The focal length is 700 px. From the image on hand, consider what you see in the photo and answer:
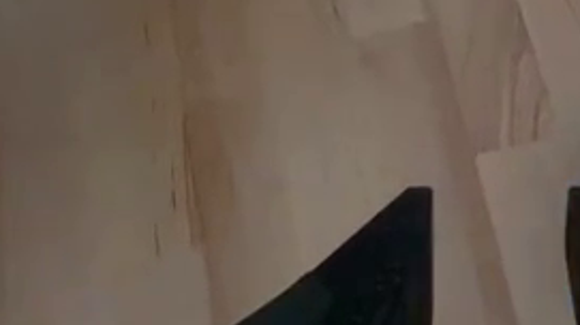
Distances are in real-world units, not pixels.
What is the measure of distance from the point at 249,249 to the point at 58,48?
0.151 m

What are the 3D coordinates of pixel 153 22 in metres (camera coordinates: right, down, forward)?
(-0.071, -0.076, 0.390)

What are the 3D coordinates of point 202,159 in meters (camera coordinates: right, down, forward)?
(-0.041, -0.002, 0.365)

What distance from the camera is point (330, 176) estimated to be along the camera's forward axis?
0.351 m

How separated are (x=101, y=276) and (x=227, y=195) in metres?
0.068

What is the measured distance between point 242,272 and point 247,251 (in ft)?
0.033

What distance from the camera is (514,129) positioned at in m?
0.340

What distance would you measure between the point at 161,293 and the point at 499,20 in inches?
8.56

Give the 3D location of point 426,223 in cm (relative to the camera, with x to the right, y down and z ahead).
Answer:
(1.9, 0.8, 9.5)

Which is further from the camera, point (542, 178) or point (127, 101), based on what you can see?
point (127, 101)

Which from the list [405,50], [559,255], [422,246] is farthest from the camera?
[405,50]

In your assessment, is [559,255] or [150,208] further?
[150,208]

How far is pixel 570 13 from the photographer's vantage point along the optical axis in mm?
350

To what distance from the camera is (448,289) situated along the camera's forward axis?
326 mm

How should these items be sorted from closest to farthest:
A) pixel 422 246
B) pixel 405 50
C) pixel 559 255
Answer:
pixel 422 246 → pixel 559 255 → pixel 405 50

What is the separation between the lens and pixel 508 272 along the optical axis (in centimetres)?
32.2

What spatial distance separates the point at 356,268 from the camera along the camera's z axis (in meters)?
0.079

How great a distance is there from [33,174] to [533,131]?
250 millimetres

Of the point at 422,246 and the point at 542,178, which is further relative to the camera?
the point at 542,178

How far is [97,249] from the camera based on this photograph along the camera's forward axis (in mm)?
362

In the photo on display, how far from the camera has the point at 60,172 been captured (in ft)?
1.235

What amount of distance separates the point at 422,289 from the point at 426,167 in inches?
10.22

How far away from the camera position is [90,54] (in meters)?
0.391
